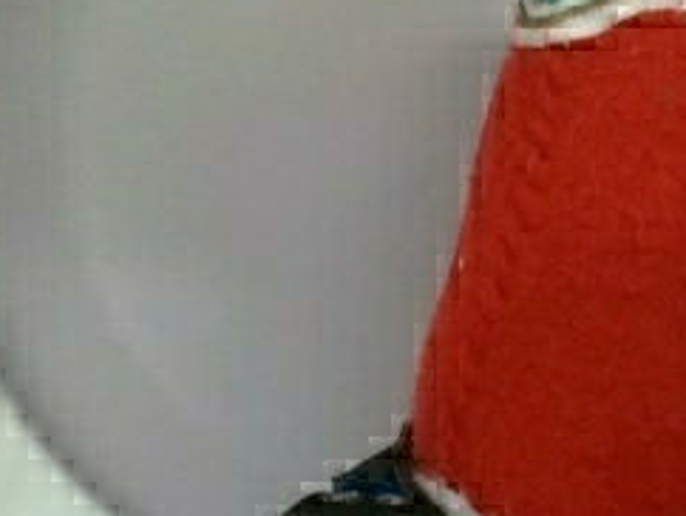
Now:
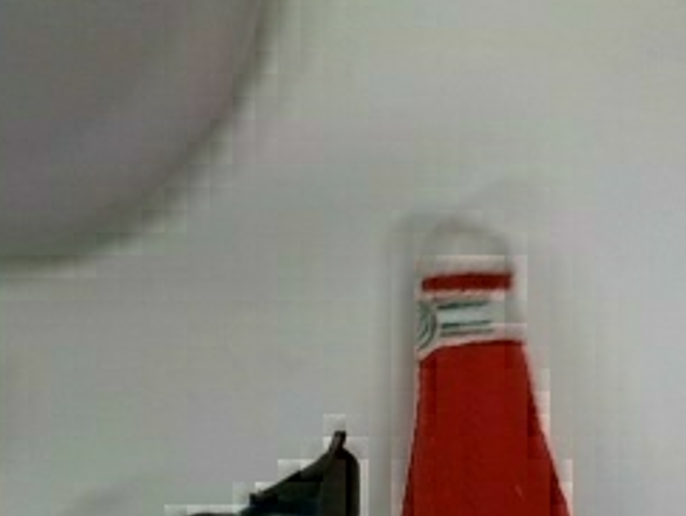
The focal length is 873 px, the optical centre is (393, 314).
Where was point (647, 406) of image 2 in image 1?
out of view
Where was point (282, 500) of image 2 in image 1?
on the gripper
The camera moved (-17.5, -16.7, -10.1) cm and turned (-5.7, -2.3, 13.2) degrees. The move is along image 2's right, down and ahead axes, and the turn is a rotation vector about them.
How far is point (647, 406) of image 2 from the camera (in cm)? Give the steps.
In image 1: out of view, so can't triangulate
Estimated depth ~ 32.1 cm
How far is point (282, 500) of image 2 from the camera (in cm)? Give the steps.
In image 1: it moves with the camera, so can't triangulate
Estimated depth ~ 13.0 cm
